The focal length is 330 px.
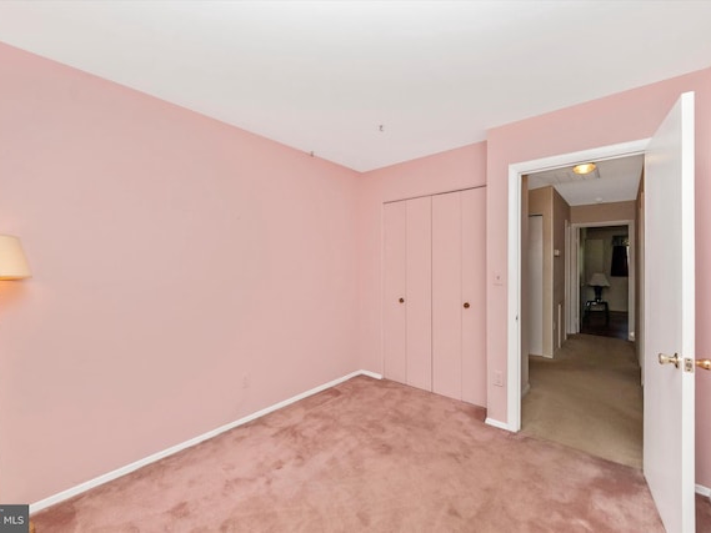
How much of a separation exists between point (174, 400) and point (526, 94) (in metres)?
3.20

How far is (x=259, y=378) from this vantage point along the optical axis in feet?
9.35

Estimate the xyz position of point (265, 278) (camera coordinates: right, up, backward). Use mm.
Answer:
(-808, -112, -2914)

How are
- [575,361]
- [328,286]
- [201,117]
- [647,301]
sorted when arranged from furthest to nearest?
[575,361], [328,286], [201,117], [647,301]

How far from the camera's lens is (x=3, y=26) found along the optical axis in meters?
1.53

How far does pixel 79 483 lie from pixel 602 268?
10.8m

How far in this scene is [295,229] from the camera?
3.18 m

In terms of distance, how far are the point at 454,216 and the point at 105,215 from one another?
2808mm

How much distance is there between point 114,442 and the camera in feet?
6.61

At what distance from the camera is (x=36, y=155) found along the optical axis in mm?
1737

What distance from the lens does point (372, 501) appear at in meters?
1.86

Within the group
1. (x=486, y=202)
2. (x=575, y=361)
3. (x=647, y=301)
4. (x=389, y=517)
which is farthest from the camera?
(x=575, y=361)

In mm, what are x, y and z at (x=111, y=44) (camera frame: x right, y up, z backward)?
(-1277, 1162, -1678)

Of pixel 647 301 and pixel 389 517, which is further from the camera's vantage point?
pixel 647 301

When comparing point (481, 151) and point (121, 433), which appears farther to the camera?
point (481, 151)

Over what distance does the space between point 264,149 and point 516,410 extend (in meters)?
3.00

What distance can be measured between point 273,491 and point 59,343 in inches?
58.4

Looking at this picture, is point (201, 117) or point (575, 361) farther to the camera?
point (575, 361)

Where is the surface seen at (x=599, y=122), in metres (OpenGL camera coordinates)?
(1.63, 0.97, -2.30)

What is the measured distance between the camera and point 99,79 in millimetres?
1949

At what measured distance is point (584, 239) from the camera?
866cm

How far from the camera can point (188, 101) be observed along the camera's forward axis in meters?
2.26

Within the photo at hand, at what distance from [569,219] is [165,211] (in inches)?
258
